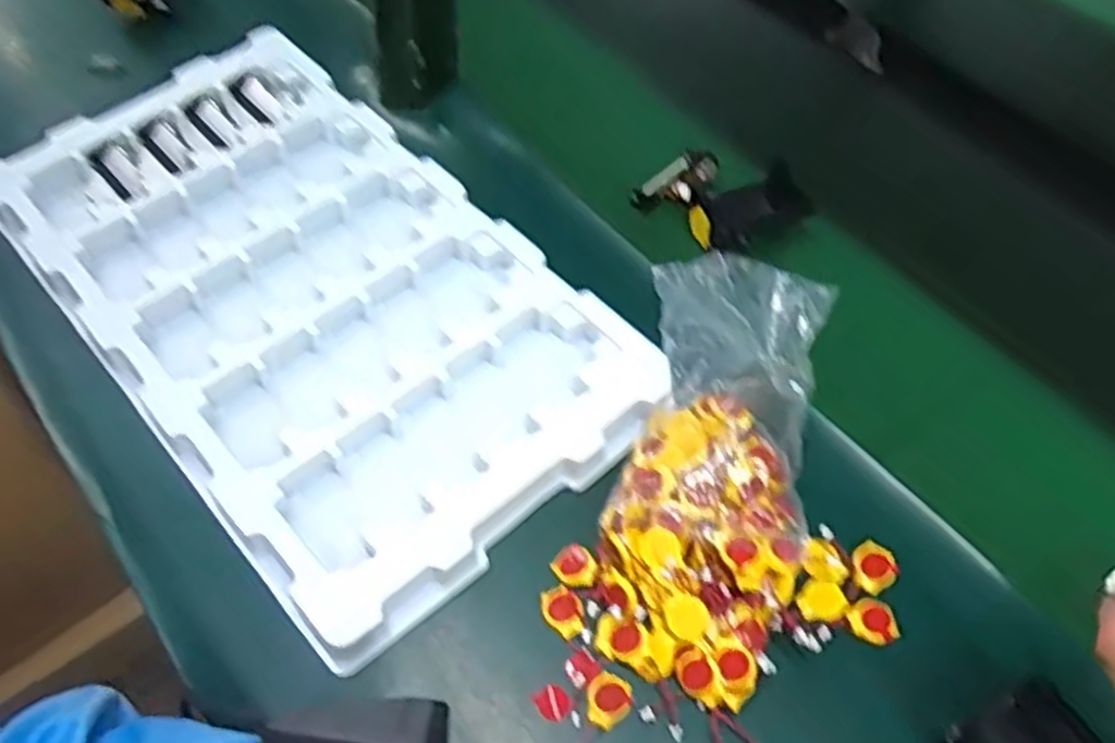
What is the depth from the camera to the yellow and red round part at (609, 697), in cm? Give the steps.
Edges: (605, 671), (605, 731)
True span across the view ≈ 2.9 cm
Span in pixels = 731 - 671 = 60 px
Focal length ≈ 790 px
Distance = focal length * true span / span in pixels = 790 * 2.9 / 60 = 38.2 cm
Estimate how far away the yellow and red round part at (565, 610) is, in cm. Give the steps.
Edges: (562, 585), (562, 638)
True span across the view ≈ 2.7 cm
Span in pixels = 638 - 585 = 53 px
Distance = focal length * true span / span in pixels = 790 * 2.7 / 53 = 40.2 cm
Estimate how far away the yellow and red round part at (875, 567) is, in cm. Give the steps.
Edges: (872, 540), (872, 595)
True span across the view ≈ 2.8 cm
Span in pixels = 595 - 540 = 55 px
Distance = focal length * true span / span in pixels = 790 * 2.8 / 55 = 40.2 cm
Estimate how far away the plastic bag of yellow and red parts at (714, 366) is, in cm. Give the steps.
Edges: (783, 269), (692, 699)
True span across the view ≈ 22.4 cm
Span in pixels = sqrt((783 - 692)^2 + (699 - 269)^2) = 440 px
Distance = focal length * true span / span in pixels = 790 * 22.4 / 440 = 40.2 cm
